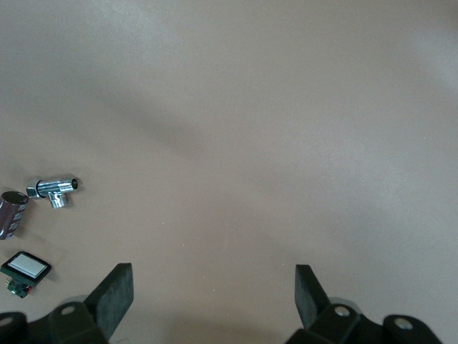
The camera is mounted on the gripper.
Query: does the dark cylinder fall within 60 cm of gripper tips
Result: yes
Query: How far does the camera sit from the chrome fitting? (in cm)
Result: The chrome fitting sits about 35.5 cm away.
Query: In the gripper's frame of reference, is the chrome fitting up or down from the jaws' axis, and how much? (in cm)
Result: Target offset 2.7 cm up.
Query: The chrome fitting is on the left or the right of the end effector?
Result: I'd say left.
